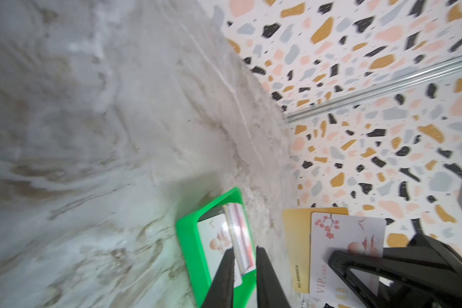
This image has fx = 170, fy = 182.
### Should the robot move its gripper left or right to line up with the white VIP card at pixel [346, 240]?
right

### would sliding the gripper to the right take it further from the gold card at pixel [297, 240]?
No.

